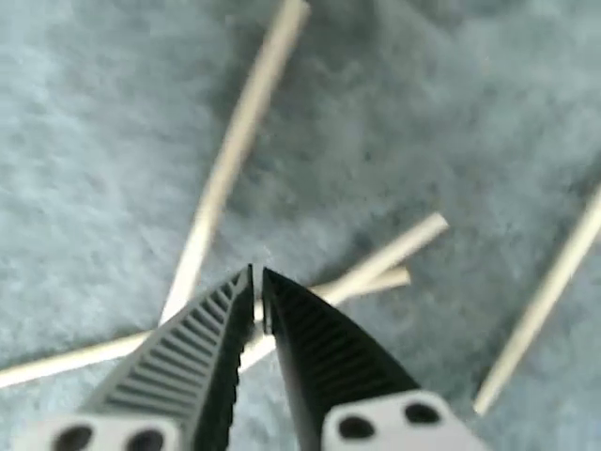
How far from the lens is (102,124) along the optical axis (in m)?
0.126

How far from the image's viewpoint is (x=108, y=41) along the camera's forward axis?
11.8 centimetres

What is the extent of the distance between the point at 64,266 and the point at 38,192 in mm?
26

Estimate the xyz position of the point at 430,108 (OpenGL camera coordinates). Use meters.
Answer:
(0.037, 0.033, -0.119)

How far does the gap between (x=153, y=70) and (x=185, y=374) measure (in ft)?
0.274

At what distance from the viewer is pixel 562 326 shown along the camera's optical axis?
0.142 m

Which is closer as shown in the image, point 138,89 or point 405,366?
point 138,89

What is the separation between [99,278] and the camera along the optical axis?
14.5 cm

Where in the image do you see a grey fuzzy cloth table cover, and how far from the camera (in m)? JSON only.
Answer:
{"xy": [114, 113], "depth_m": 0.124}

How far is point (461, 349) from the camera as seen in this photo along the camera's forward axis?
147mm

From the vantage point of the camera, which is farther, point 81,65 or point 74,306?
point 74,306

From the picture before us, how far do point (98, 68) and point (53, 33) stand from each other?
0.014 meters

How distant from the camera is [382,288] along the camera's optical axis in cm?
14.0

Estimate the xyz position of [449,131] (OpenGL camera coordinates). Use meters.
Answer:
(0.042, 0.027, -0.121)

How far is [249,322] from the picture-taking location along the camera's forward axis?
11.6 cm

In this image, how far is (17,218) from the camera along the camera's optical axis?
0.137m

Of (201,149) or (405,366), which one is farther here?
(405,366)

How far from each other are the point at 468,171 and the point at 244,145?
0.218ft
